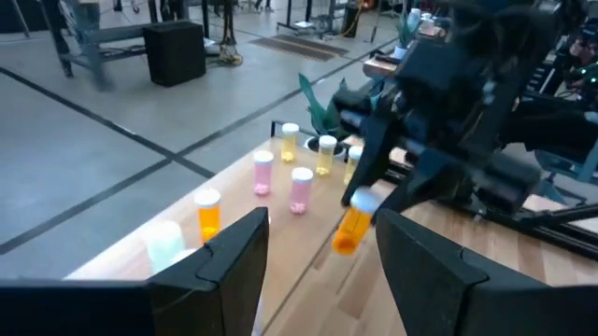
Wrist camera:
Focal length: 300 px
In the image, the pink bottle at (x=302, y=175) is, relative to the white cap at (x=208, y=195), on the right.
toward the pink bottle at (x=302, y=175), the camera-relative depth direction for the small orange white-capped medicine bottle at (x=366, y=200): farther
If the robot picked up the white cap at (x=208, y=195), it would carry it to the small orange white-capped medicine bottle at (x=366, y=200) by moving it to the right in the frame.
